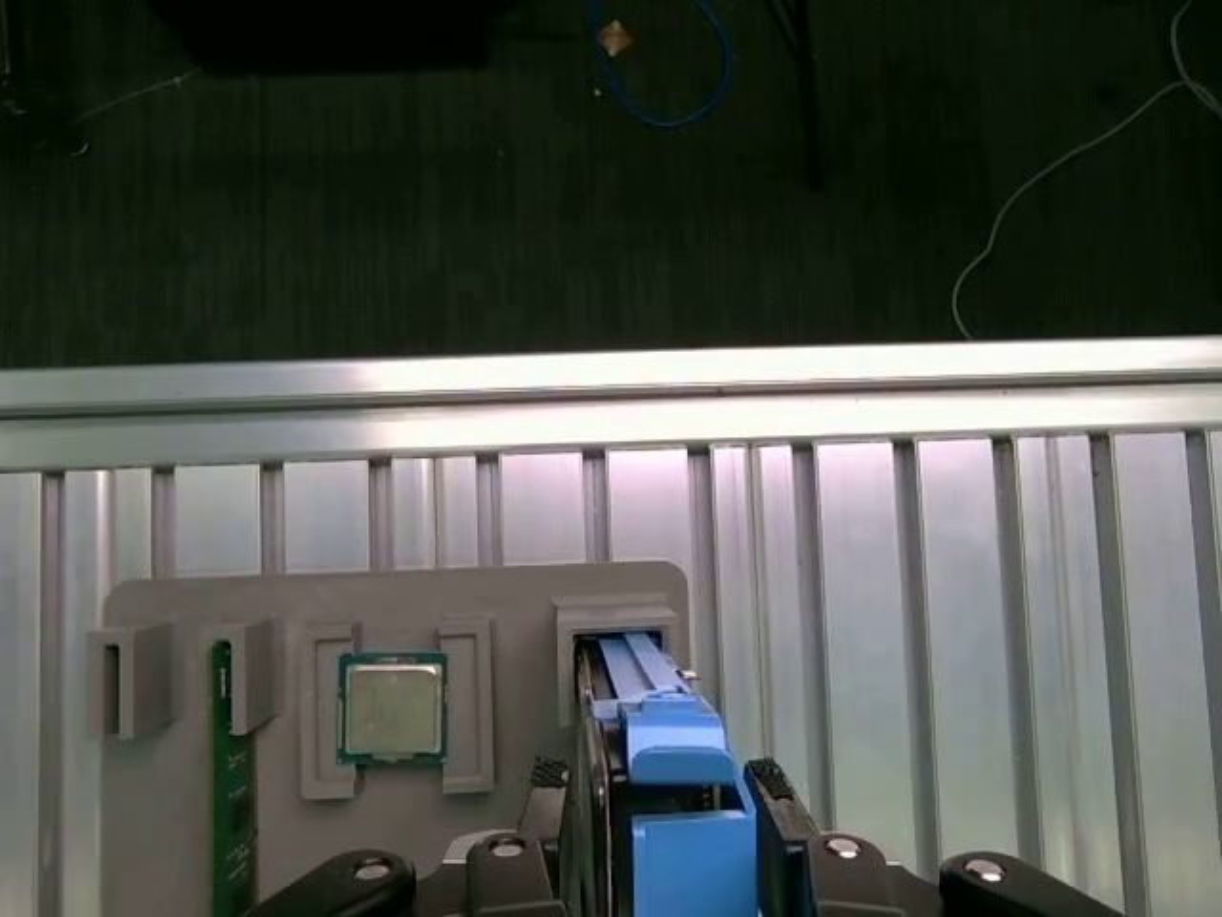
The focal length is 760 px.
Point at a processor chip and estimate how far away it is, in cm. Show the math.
Position in the image: (390, 705)
Endpoints: (392, 654), (392, 763)
Apparent span = 763 - 654 = 109 px
Physical span ≈ 3.7 cm
Distance = focal length × physical span / apparent span = 760 × 3.7 / 109 = 25.8 cm
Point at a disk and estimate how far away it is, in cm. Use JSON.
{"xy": [682, 810], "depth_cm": 12.7}
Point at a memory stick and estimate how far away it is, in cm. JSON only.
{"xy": [230, 803], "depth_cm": 24.4}
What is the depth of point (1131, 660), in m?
0.288
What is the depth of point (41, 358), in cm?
106.4
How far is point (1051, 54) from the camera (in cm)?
119.1
